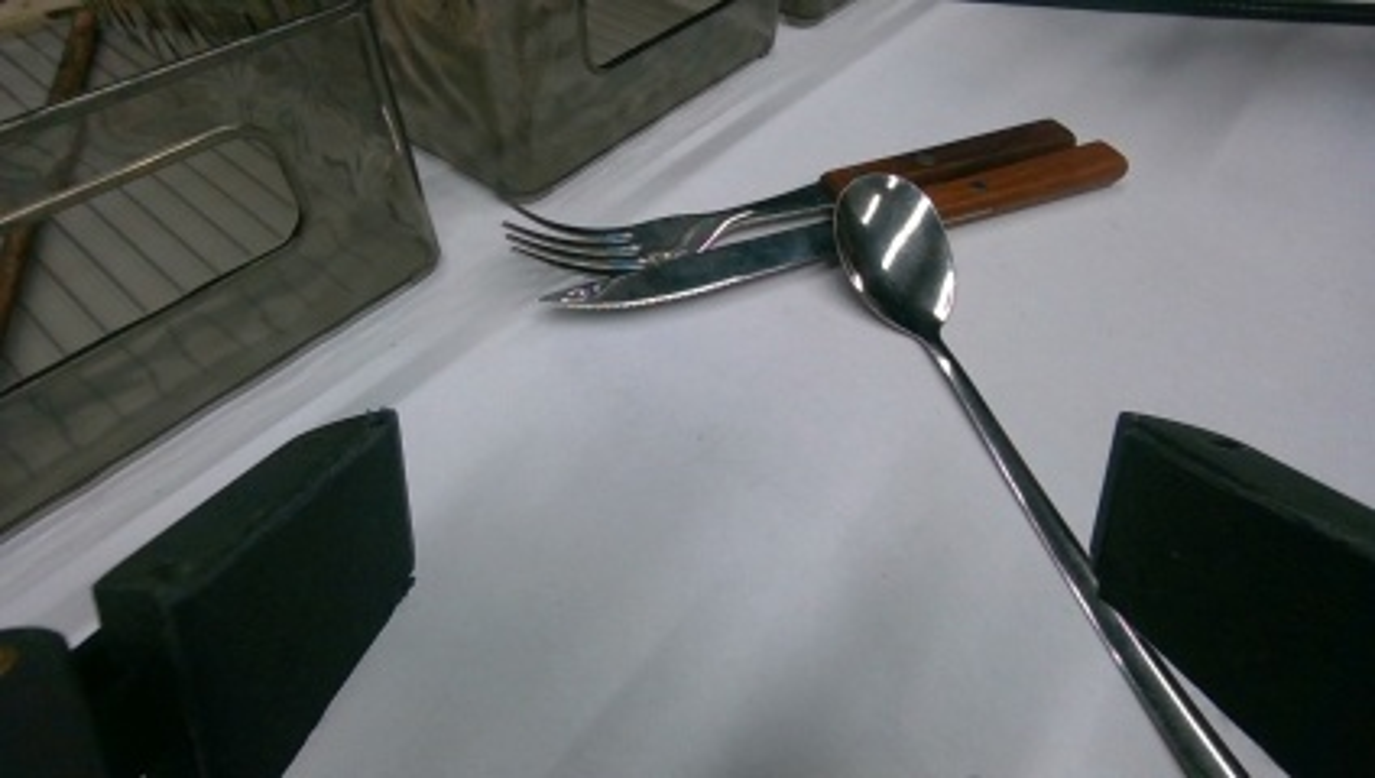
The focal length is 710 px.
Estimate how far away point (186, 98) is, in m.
0.134
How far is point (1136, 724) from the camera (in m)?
0.137
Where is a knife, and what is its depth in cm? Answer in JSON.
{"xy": [1071, 170], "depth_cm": 23.7}
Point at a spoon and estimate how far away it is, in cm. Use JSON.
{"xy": [890, 231], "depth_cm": 20.3}
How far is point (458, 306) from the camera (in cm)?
20.0
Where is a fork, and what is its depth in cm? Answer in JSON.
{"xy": [598, 251], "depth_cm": 21.0}
